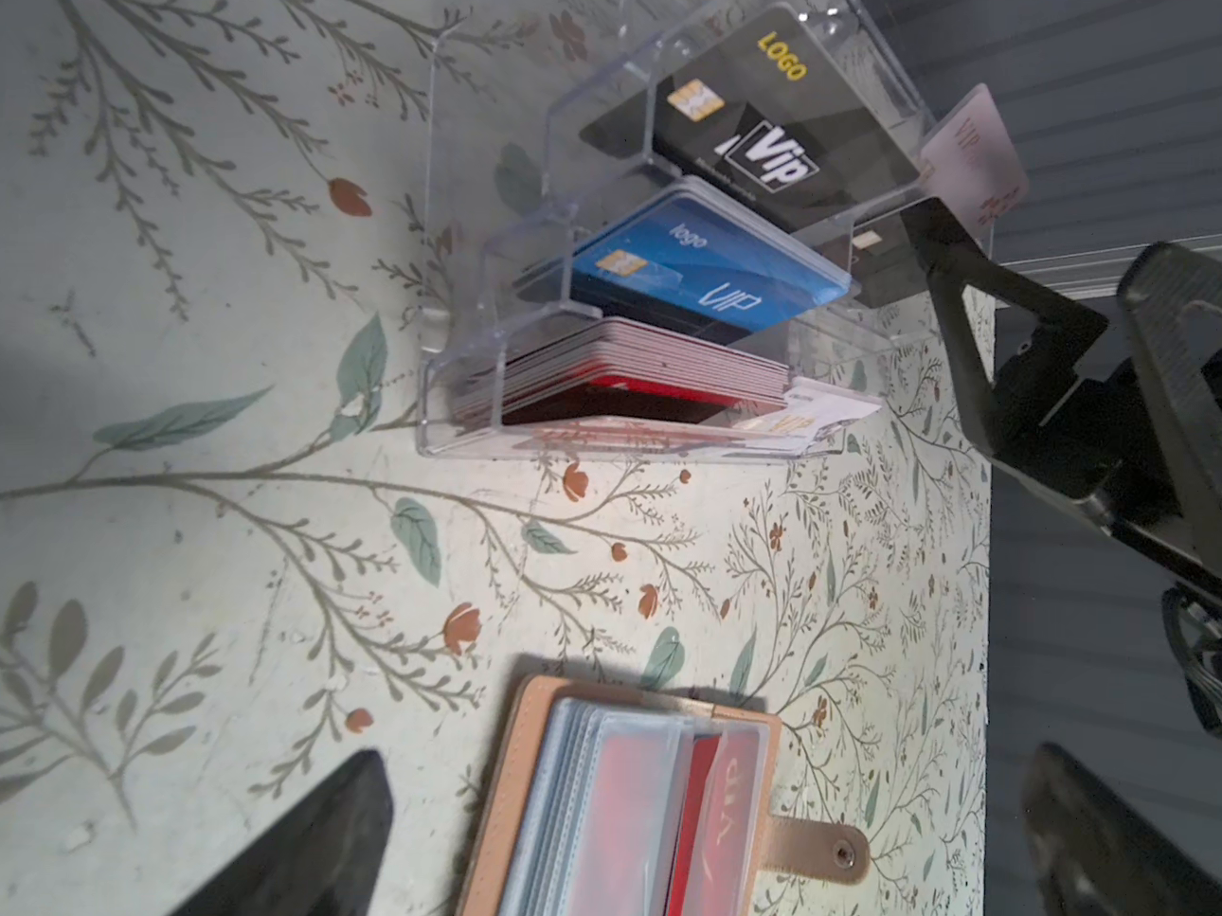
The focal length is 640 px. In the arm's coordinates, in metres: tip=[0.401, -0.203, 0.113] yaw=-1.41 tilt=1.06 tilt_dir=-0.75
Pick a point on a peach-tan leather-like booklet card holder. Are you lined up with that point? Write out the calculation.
Peach-tan leather-like booklet card holder: pixel (504, 818)
Spot straight below the gripper: (354, 677)
Error right in the picture ≈ 0.040 m
Error up in the picture ≈ -0.043 m
Picture right, in the arm's axes = (cos(yaw), sin(yaw)) = (cos(-1.41), sin(-1.41)) = (0.160, -0.987)
Picture up, in the arm's axes = (-sin(yaw), cos(yaw)) = (0.987, 0.160)
Move = error right × picture right + error up × picture up = 0.040 × (0.160, -0.987) + (-0.043) × (0.987, 0.160) = (-0.036, -0.046) m
Target = tip + move = (0.401, -0.203) + (-0.036, -0.046) = (0.365, -0.249) m
Distance to move = √((-0.036)² + (-0.046)²) = 0.058 m
Lined up (within 0.02 m)? 0.058 ≥ 0.02, so no
